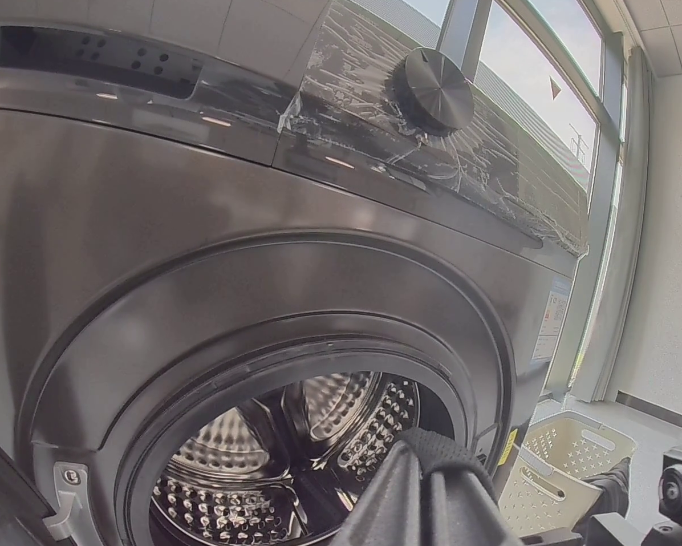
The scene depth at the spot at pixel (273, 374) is 17.2cm.
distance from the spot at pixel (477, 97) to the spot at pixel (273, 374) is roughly 24.5cm
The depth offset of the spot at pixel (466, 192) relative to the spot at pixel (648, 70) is -113.0cm.
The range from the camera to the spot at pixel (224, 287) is 16.0cm.
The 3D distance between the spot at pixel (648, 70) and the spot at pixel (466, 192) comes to 315.6cm.
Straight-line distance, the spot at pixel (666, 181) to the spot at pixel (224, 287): 280.6cm.
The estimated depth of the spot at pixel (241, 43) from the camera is 12.2cm.
